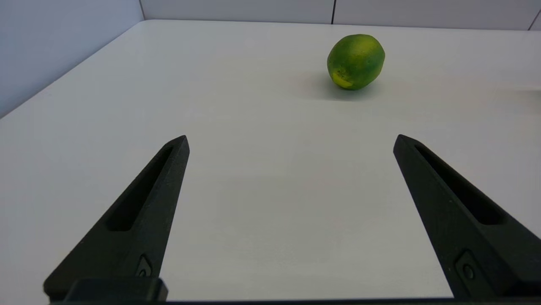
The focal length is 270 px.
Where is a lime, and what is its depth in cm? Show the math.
Position in the image: (355, 61)
Edge pixels: (331, 79), (379, 43)
Size in the image = sqrt((379 - 331)^2 + (79 - 43)^2) = 60 px
Physical size ≈ 6.9 cm
Distance from the camera = focal length * physical size / size in the image = 270 * 6.9 / 60 = 31.1 cm
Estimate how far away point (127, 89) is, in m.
0.352
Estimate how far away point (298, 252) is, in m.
0.184
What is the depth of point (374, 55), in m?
0.317
